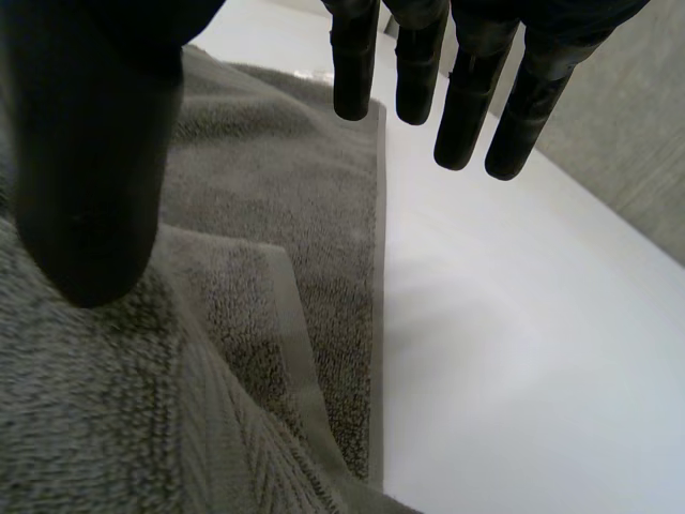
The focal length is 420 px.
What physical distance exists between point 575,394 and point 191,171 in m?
0.30

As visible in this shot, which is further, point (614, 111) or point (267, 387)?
point (614, 111)

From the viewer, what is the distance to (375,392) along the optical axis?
226 mm

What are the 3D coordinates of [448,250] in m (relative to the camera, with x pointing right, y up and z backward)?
(0.090, 0.003, -0.347)

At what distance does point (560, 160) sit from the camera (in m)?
0.62

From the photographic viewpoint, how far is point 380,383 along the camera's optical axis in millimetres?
233

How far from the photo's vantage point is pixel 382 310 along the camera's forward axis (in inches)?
10.69

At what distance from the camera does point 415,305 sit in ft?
0.94

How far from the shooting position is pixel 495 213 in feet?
1.39

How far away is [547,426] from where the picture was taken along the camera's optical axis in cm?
25.4

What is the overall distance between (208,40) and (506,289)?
41.7 centimetres

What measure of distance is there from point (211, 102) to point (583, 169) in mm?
525

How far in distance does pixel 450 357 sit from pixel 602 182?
46.7cm

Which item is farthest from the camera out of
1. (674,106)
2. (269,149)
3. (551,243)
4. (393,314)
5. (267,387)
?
(674,106)

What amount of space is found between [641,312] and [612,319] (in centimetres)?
5.6

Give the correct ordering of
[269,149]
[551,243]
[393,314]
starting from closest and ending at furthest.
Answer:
[393,314] < [269,149] < [551,243]

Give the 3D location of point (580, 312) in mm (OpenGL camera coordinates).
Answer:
(204, -50, -354)

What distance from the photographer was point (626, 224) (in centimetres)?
55.6

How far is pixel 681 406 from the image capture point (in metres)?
0.31

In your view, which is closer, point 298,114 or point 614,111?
point 298,114

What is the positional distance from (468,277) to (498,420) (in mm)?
115

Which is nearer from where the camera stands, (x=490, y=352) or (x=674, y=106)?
(x=490, y=352)

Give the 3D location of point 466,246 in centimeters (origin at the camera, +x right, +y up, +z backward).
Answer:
(10.9, 0.6, -36.0)
